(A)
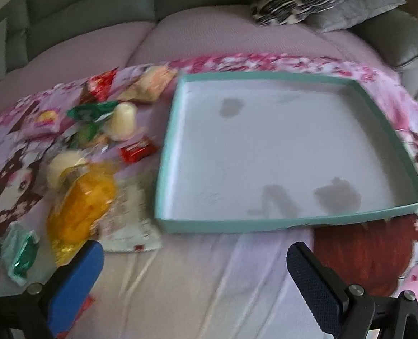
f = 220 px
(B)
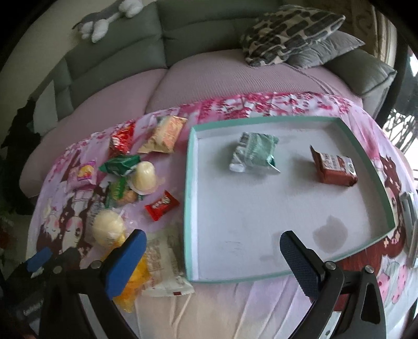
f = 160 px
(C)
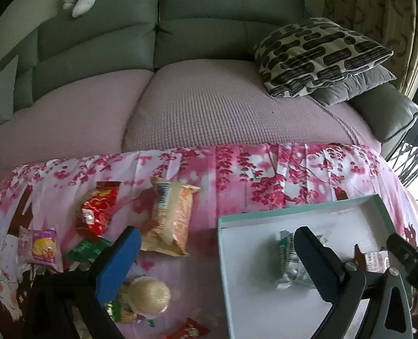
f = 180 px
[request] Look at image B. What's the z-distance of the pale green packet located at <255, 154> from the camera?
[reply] 8.1 inches
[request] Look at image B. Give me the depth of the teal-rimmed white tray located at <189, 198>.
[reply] 7.7 inches
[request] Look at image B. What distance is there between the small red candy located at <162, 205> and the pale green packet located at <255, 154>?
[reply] 5.6 inches
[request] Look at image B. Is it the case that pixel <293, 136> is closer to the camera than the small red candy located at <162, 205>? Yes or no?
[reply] No
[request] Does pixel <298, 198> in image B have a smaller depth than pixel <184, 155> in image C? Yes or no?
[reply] Yes
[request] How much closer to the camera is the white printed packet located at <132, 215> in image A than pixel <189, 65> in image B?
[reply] 13.7 inches
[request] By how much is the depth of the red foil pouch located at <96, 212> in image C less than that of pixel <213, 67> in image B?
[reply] 10.7 inches
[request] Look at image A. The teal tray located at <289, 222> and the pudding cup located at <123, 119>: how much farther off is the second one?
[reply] 3.9 inches
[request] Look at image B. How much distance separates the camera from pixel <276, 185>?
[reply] 8.2 inches
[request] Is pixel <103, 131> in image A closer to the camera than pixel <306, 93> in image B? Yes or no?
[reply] Yes
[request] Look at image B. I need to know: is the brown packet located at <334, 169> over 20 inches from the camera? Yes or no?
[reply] No
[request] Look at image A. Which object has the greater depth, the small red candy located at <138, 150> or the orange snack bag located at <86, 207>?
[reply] The small red candy
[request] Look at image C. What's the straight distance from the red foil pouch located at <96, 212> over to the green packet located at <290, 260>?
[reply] 9.0 inches
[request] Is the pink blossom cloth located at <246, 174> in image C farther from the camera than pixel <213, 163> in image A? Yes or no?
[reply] Yes
